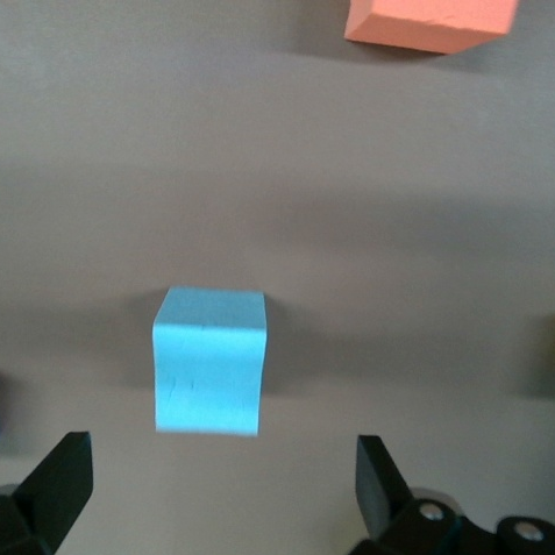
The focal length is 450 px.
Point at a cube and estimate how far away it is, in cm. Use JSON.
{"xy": [210, 361], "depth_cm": 23.5}
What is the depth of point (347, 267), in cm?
28.1
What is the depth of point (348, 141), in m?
0.26
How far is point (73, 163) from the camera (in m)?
0.26
